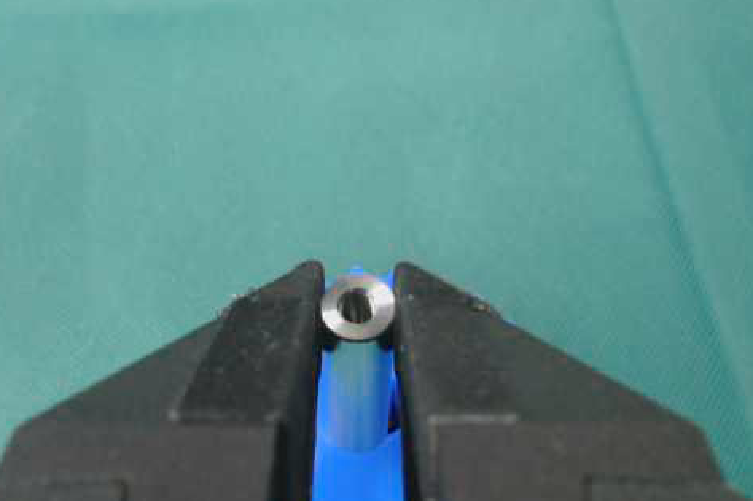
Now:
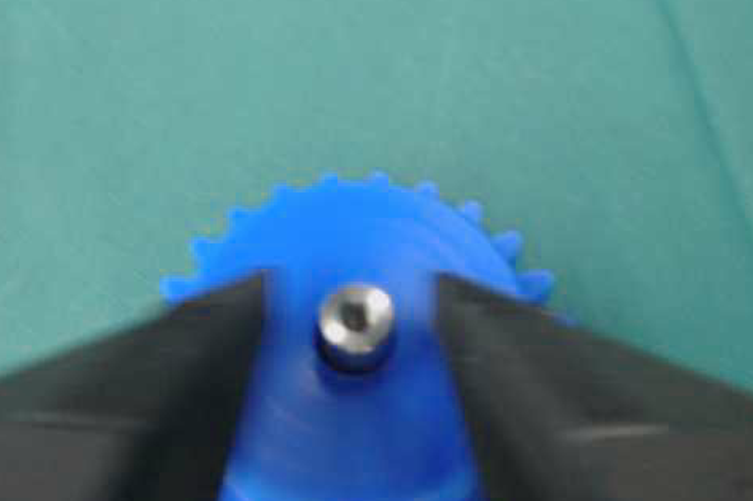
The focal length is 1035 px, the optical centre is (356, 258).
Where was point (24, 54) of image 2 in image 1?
[95, 150]
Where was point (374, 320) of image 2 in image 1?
moved
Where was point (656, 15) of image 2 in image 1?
[636, 132]
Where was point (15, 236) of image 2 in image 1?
[85, 307]
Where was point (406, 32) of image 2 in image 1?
[422, 141]
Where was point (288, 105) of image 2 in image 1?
[320, 201]
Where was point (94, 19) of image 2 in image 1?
[155, 122]
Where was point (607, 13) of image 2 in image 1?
[594, 130]
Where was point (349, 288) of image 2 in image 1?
moved
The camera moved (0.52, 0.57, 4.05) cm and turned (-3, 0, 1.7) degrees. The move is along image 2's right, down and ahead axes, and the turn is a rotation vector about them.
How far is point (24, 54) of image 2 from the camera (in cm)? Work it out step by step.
Match in image 1: (95, 150)
Lens distortion: small
Without the rotation = (95, 150) rotated by (3, 0, -1.7) degrees = (89, 103)
Disparity in x = 89 - 24 = 65 px
Pixels from centre = 89 - 356 = -267 px
Depth = (focal length * move right - pixels from centre * move ahead) / disparity = (1035 * 0.52 - (-267) * 4.05) / 65 = (538.2 - (-1081.35)) / 65 = 1619.55 / 65 = 24.9 cm
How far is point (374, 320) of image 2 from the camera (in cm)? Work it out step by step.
Match in image 1: it moved, so can't triangulate
Estimated depth ~ 15.7 cm
